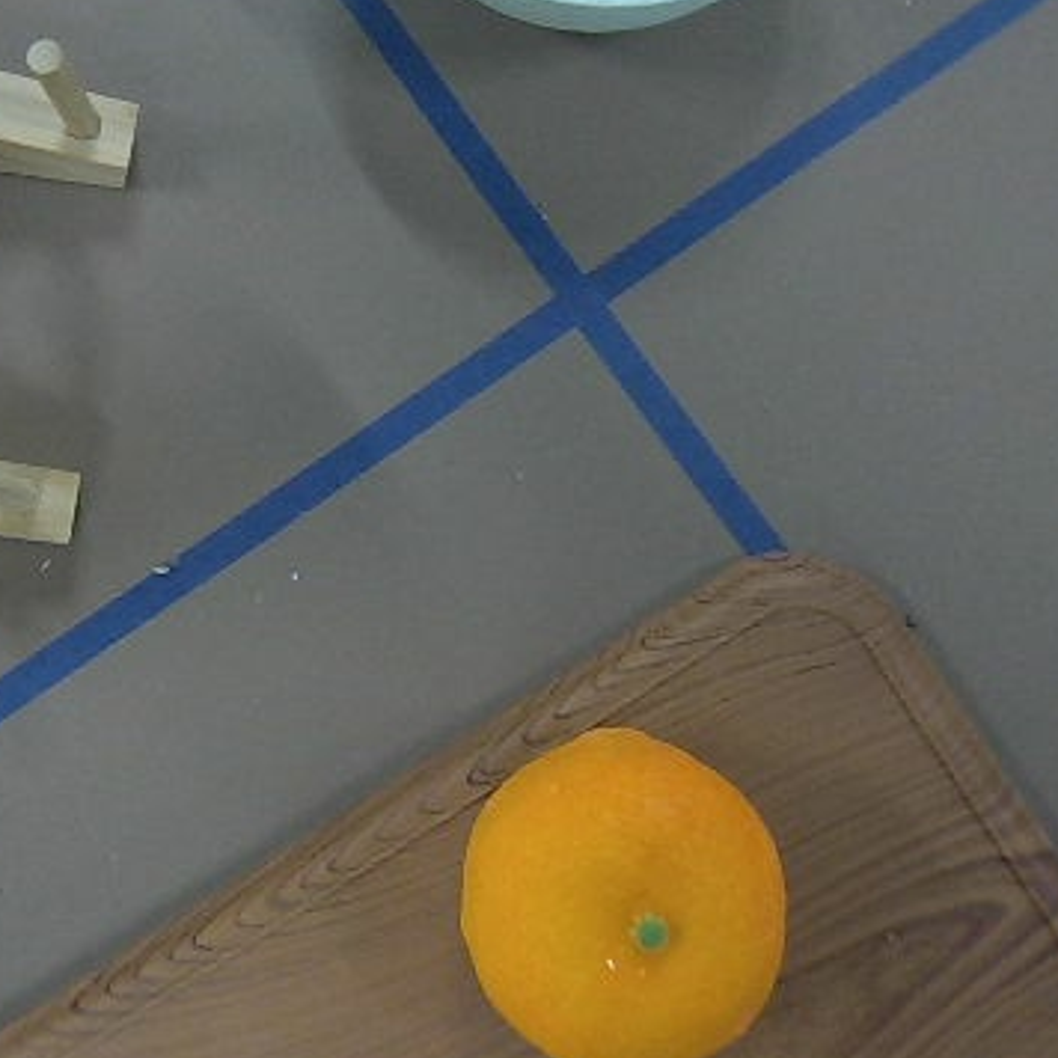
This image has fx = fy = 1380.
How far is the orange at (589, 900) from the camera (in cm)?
30.1
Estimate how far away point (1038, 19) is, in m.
0.387
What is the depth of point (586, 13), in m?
0.338
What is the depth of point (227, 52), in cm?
38.8
